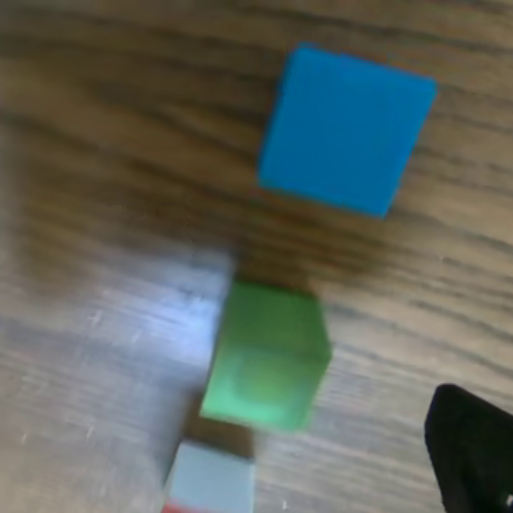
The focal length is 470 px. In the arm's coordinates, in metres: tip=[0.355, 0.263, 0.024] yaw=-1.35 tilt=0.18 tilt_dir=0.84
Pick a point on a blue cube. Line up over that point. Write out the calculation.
Blue cube: pixel (346, 128)
Going straight down, the gripper lands at: (208, 374)
Gap right in the image ≈ 0.025 m
Gap up in the image ≈ 0.057 m
Image right, in the arm's axes = (cos(yaw), sin(yaw)) = (cos(-1.35), sin(-1.35)) = (0.219, -0.976)
Image up, in the arm's axes = (-sin(yaw), cos(yaw)) = (0.976, 0.219)
Move = gap right * image right + gap up * image up = 0.025 * (0.219, -0.976) + 0.057 * (0.976, 0.219) = (0.061, -0.012) m
Goal = tip + move = (0.355, 0.263) + (0.061, -0.012) = (0.416, 0.251) m
Length of the move = sqrt(0.061^2 + (-0.012)^2) = 0.062 m
Lined up before moving (within 0.02 m)? 0.062 >= 0.02, so no
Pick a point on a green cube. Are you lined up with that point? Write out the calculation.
Green cube: pixel (268, 356)
Going straight down, the gripper lands at: (208, 374)
Gap right in the image ≈ 0.014 m
Gap up in the image ≈ 0.006 m
Image right, in the arm's axes = (cos(yaw), sin(yaw)) = (cos(-1.35), sin(-1.35)) = (0.219, -0.976)
Image up, in the arm's axes = (-sin(yaw), cos(yaw)) = (0.976, 0.219)
Move = gap right * image right + gap up * image up = 0.014 * (0.219, -0.976) + 0.006 * (0.976, 0.219) = (0.009, -0.012) m
Goal = tip + move = (0.355, 0.263) + (0.009, -0.012) = (0.364, 0.251) m
Length of the move = sqrt(0.009^2 + (-0.012)^2) = 0.015 m
Lined up (within 0.02 m)? 0.015 < 0.02, so yes
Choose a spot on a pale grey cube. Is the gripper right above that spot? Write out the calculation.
Pale grey cube: pixel (211, 478)
Going straight down, the gripper lands at: (208, 374)
Gap right in the image ≈ 0.000 m
Gap up in the image ≈ -0.049 m
Image right, in the arm's axes = (cos(yaw), sin(yaw)) = (cos(-1.35), sin(-1.35)) = (0.219, -0.976)
Image up, in the arm's axes = (-sin(yaw), cos(yaw)) = (0.976, 0.219)
Move = gap right * image right + gap up * image up = 0.000 * (0.219, -0.976) + (-0.049) * (0.976, 0.219) = (-0.048, -0.011) m
Goal = tip + move = (0.355, 0.263) + (-0.048, -0.011) = (0.307, 0.252) m
Length of the move = sqrt((-0.048)^2 + (-0.011)^2) = 0.049 m
Lined up (within 0.02 m)? 0.049 >= 0.02, so no
